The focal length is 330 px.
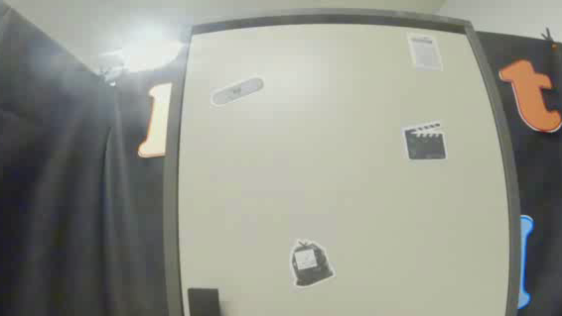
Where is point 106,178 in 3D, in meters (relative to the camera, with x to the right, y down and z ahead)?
(-0.591, 0.055, 0.996)

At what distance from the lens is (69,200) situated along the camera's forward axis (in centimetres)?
83.5

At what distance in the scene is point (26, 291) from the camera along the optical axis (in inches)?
22.64

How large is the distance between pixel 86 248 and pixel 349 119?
37.32 inches

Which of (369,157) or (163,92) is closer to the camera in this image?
(369,157)

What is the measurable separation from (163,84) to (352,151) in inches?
42.64

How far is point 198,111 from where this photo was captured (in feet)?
0.82

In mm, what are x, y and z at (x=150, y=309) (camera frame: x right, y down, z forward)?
(-414, 513, 839)

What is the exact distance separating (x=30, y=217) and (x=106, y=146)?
0.44m

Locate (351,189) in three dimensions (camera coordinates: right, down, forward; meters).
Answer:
(0.048, 0.024, 0.221)

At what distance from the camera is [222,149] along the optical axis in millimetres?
238

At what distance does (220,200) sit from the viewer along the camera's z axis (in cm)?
22.6

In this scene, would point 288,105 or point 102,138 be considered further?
point 102,138

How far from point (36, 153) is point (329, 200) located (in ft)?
2.87

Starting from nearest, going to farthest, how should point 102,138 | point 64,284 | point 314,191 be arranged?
point 314,191 → point 64,284 → point 102,138

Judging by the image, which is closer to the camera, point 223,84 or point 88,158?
point 223,84

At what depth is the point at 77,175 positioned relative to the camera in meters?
0.89

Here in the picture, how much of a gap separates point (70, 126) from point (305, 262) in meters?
0.98

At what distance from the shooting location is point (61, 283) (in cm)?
70.6

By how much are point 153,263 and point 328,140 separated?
0.87 m

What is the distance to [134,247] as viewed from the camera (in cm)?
91.3

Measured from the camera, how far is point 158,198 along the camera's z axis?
0.98 meters

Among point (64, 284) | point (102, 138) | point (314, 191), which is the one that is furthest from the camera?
point (102, 138)
